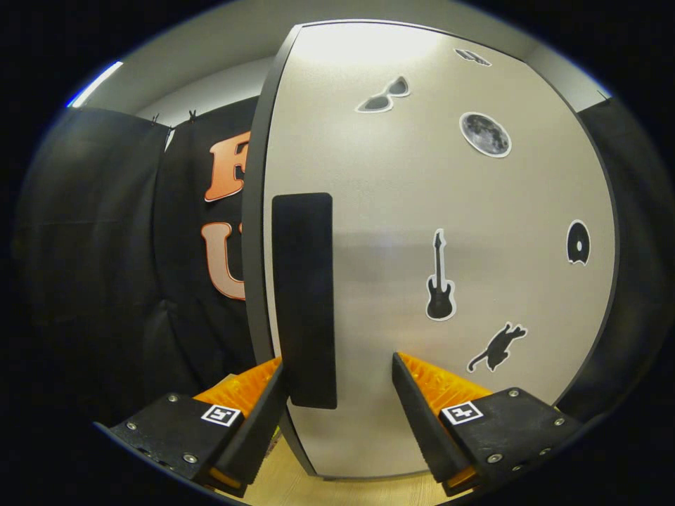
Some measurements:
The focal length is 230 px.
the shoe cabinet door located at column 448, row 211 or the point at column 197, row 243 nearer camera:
shoe cabinet door located at column 448, row 211
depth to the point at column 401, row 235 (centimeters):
12.8
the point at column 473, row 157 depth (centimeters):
12.2
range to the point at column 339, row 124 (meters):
0.134
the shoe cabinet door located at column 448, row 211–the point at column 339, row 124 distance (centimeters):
9.7
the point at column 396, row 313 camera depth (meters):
0.128
